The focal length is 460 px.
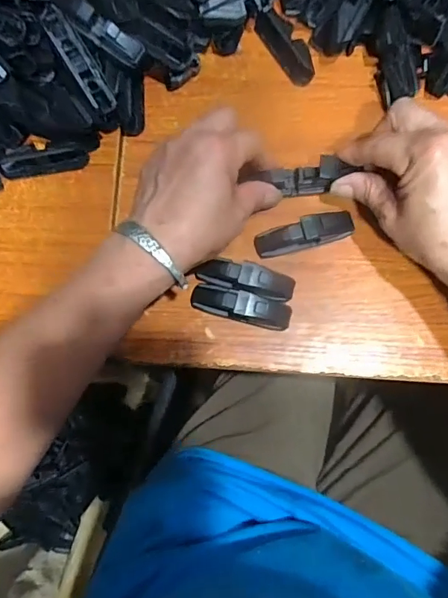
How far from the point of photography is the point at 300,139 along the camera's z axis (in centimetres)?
37.8

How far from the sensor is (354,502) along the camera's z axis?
46.2 centimetres

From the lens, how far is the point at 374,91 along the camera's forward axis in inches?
14.96

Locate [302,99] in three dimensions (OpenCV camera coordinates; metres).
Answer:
(0.065, -0.165, 0.381)

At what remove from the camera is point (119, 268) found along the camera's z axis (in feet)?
0.932

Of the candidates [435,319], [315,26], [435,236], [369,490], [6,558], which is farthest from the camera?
[6,558]

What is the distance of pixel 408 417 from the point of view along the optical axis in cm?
46.3

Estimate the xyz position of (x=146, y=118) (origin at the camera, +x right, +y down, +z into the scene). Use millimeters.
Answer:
(-65, -151, 383)

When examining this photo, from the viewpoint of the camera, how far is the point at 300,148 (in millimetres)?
377

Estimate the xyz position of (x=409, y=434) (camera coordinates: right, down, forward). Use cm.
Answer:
(18.7, 13.6, 46.0)

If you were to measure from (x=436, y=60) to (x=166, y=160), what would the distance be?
0.795 feet

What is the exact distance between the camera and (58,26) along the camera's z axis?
13.45 inches

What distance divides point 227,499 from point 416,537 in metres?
0.188

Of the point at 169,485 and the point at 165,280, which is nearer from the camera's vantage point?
the point at 165,280

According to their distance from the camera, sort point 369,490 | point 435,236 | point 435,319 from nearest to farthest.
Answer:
point 435,236 → point 435,319 → point 369,490

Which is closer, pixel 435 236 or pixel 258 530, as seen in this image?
pixel 435 236

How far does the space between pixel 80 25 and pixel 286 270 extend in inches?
9.50

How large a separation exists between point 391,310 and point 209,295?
0.139 m

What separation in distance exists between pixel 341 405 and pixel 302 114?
33.4 cm

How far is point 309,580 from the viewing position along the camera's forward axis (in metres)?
0.302

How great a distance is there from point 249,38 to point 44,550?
0.871m

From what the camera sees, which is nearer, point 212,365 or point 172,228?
point 172,228

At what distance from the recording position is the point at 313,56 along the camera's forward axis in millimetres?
387
